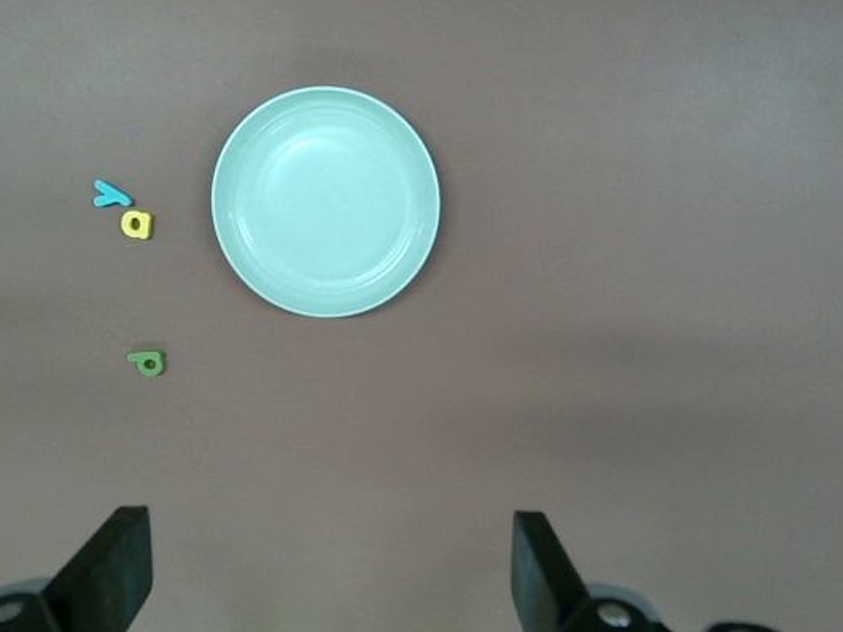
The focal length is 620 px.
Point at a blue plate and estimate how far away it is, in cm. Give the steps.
Location: (326, 198)
Endpoints: (326, 86), (326, 316)
Apparent size = 316 − 86 = 230 px
Physical size ≈ 20.0 cm
Depth = focal length × physical size ÷ apparent size = 620 × 20.0 ÷ 230 = 53.9 cm
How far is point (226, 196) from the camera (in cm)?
54.1
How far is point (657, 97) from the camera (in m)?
0.535
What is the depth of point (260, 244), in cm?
56.0
